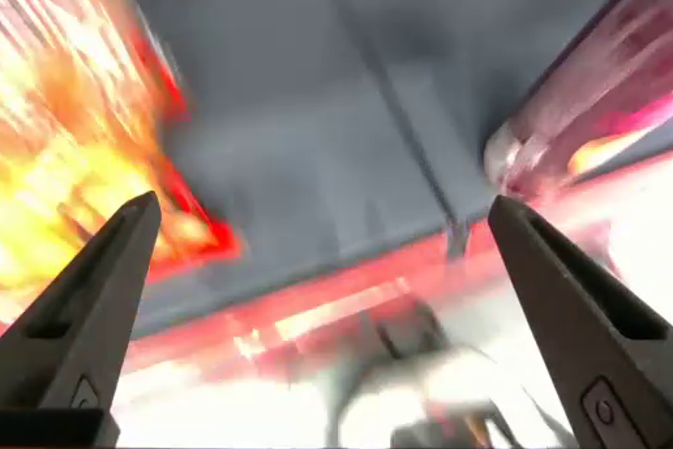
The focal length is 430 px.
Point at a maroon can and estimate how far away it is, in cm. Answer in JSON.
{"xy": [630, 75], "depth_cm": 20.2}
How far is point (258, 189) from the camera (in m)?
0.326
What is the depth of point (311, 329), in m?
0.313
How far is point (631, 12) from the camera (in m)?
0.191
